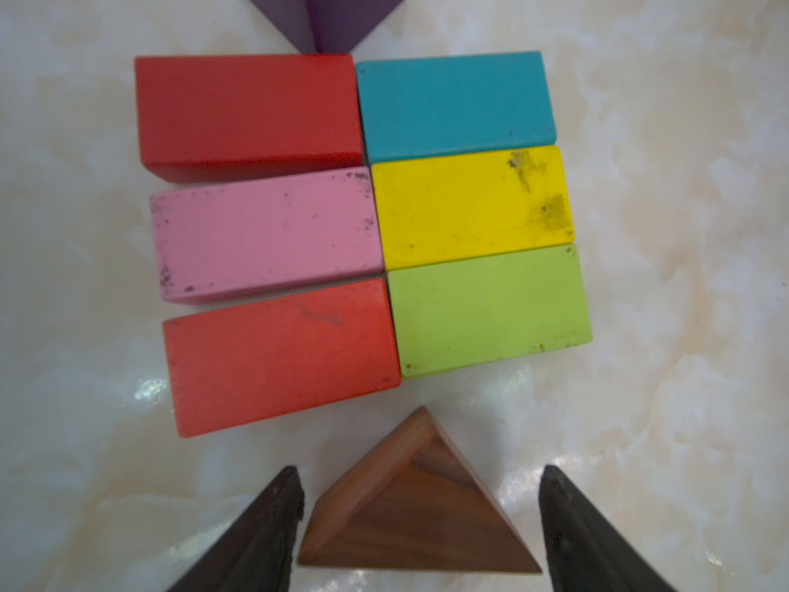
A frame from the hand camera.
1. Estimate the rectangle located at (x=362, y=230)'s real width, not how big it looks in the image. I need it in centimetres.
around 2.9 centimetres
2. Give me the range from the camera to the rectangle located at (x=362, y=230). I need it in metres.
around 0.096 metres
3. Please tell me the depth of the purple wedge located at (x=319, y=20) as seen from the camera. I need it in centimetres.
around 9.5 centimetres
